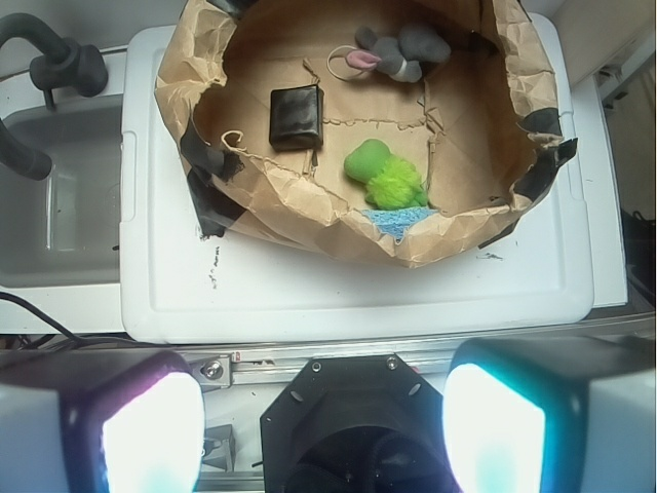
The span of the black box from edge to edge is 0.04 m.
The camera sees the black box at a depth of 0.27 m.
